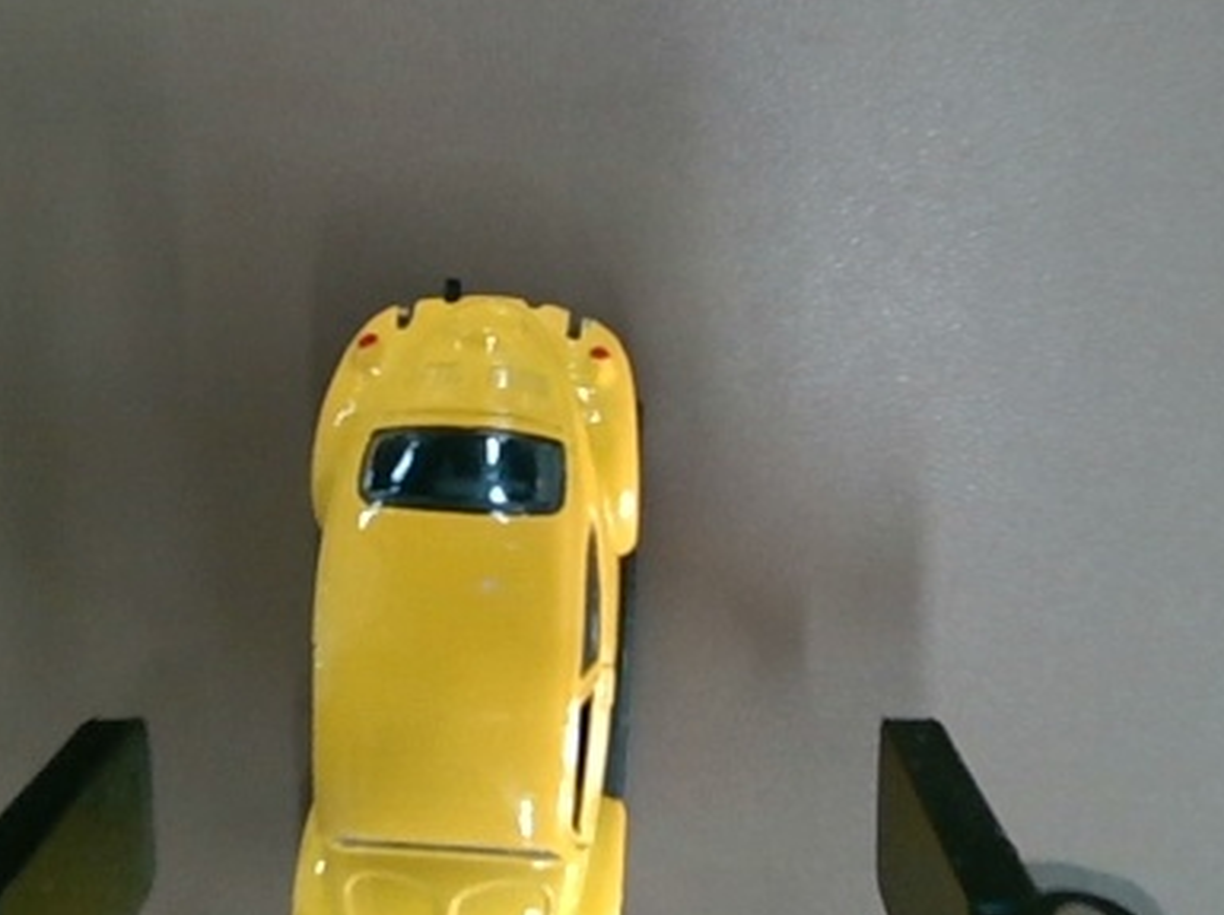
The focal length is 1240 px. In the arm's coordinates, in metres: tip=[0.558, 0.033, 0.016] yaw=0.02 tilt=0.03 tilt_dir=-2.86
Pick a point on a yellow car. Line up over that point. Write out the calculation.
Yellow car: at (475, 471)
Going straight down, the gripper lands at: (517, 743)
Offset right in the picture ≈ -0.004 m
Offset up in the picture ≈ 0.038 m
Picture right, in the arm's axes = (cos(yaw), sin(yaw)) = (cos(0.02), sin(0.02)) = (1.000, 0.020)
Picture up, in the arm's axes = (-sin(yaw), cos(yaw)) = (-0.020, 1.000)
Move = offset right × picture right + offset up × picture up = -0.004 × (1.000, 0.020) + 0.038 × (-0.020, 1.000) = (-0.005, 0.038) m
Goal = tip + move = (0.558, 0.033) + (-0.005, 0.038) = (0.553, 0.071) m
Length of the move = √((-0.005)² + 0.038²) = 0.038 m
Lined up before moving (within 0.02 m)? 0.038 ≥ 0.02, so no
